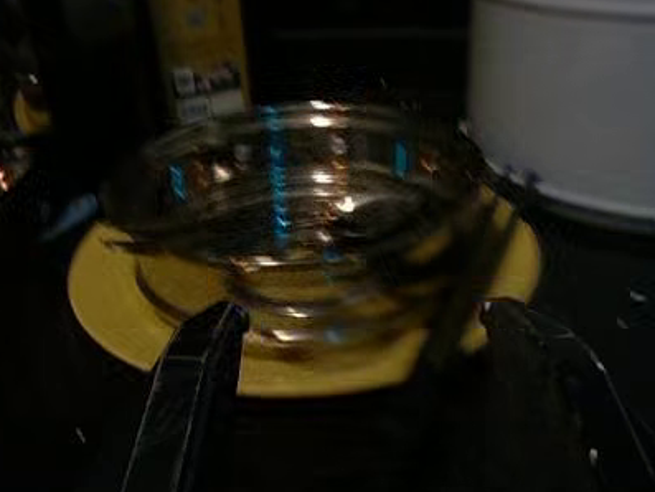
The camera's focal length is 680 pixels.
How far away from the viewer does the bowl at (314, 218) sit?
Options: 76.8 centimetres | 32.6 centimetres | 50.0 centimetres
32.6 centimetres
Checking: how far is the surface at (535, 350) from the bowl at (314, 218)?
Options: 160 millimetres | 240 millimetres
240 millimetres
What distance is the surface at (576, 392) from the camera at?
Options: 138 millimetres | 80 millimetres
80 millimetres
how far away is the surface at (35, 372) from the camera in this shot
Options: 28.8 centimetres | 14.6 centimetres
28.8 centimetres
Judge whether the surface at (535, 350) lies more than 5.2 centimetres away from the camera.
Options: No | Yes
Yes
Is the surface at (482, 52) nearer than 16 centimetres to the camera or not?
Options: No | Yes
No
